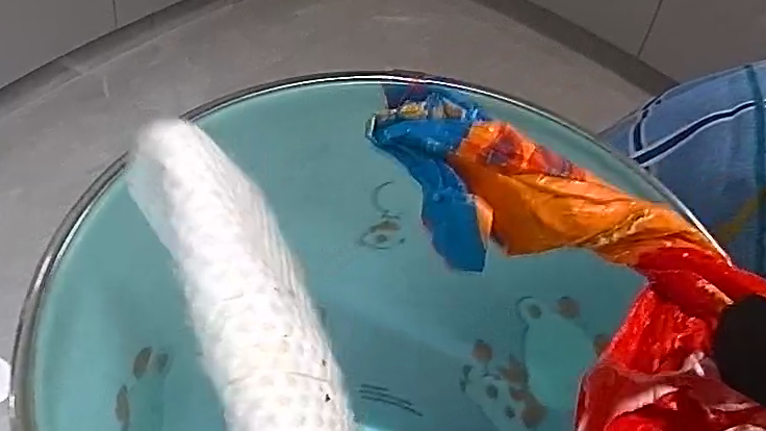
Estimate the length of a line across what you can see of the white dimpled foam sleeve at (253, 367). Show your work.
True span ≈ 2.4 cm
Edge pixels: (212, 381), (328, 343)
Apparent span = √((328 − 212)² + (381 − 343)²) = 122 px
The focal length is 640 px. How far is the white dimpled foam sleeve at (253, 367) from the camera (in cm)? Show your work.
Distance = focal length × true span / apparent span = 640 × 2.4 / 122 = 12.6 cm
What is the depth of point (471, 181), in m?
0.158
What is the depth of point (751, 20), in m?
1.025
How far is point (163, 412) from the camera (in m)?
0.262
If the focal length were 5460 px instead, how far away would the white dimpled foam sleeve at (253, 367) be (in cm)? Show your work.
Distance = focal length × true span / apparent span = 5460 × 2.4 / 122 = 107.4 cm
